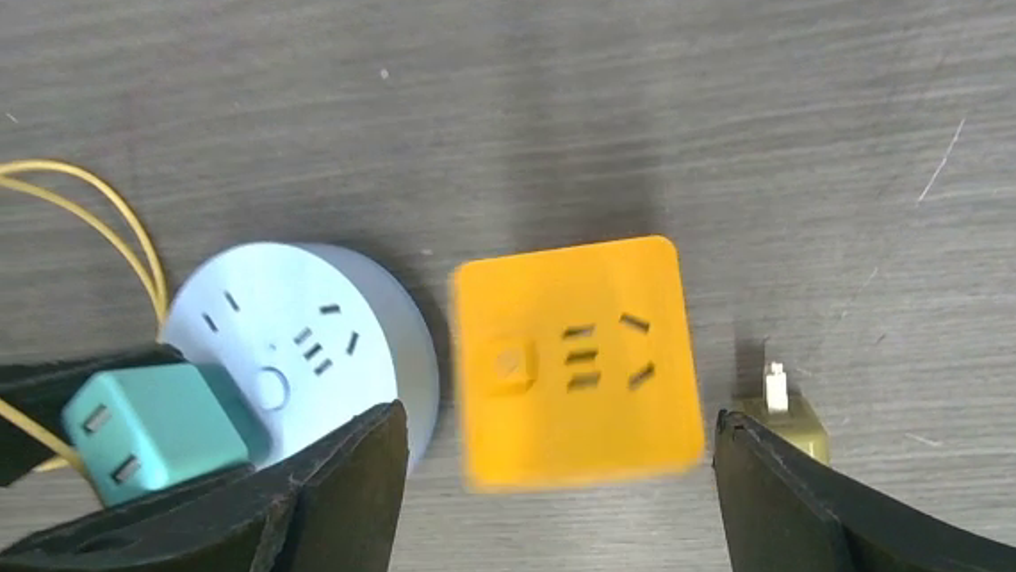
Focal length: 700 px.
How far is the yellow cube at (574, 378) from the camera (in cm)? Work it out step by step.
Real size ≈ 5.9 cm
Edges: (557, 251), (589, 482)
Apparent size = √((589 − 557)² + (482 − 251)²) = 233 px
Depth = focal length × real size / apparent size = 700 × 5.9 / 233 = 17.7 cm
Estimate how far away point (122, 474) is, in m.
0.199
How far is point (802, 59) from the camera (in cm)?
22.6
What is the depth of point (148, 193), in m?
0.268
